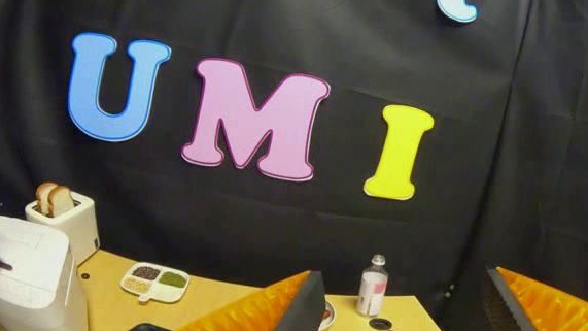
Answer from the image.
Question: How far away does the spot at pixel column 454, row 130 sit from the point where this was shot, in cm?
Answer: 94.4 cm

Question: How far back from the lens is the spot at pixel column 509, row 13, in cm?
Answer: 92.4 cm

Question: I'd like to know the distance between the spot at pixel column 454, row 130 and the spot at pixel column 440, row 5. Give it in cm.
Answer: 47.9 cm

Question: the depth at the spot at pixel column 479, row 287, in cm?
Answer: 92.0 cm

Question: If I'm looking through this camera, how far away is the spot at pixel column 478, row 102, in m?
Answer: 0.945 m

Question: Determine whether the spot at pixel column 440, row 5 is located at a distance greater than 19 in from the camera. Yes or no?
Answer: yes

